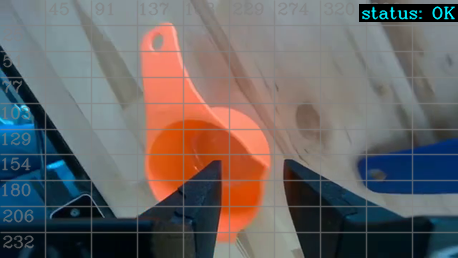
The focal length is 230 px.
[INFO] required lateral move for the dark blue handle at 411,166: right
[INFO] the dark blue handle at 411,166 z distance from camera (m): 0.15
